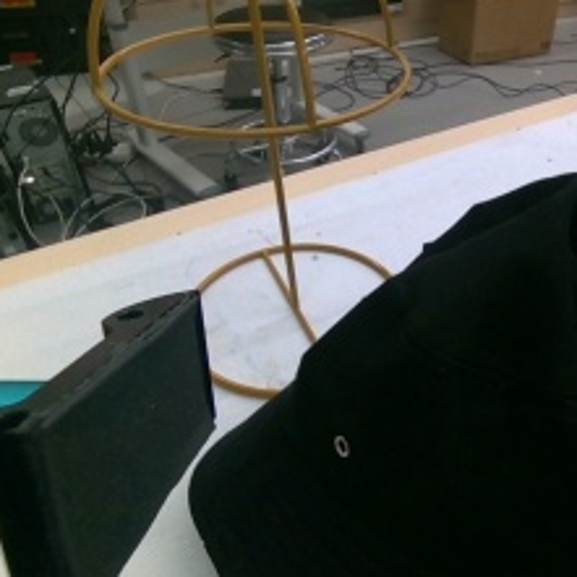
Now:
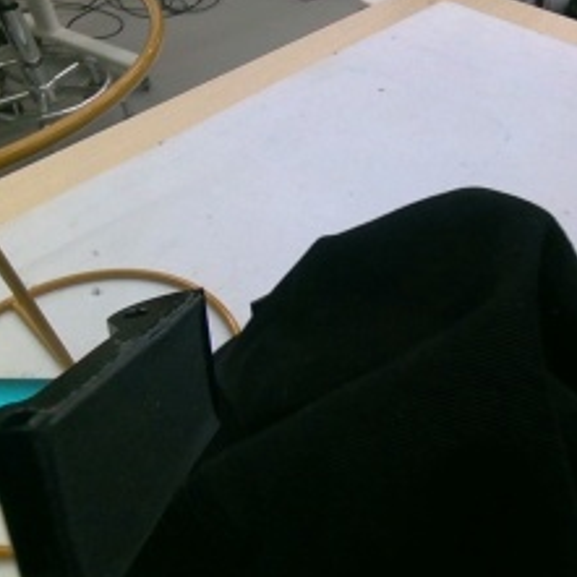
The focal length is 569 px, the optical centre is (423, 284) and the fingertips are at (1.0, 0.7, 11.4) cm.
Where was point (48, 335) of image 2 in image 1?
[279, 278]
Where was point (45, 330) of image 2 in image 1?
[278, 275]
